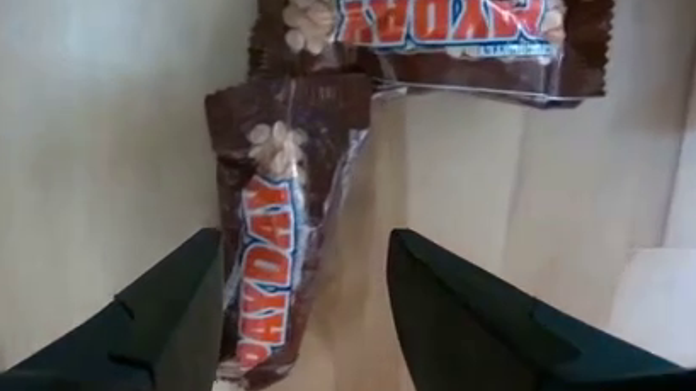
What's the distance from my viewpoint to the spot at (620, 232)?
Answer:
About 0.199 m.
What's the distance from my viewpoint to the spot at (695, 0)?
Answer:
About 0.181 m.
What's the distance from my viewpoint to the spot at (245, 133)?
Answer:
About 0.134 m.
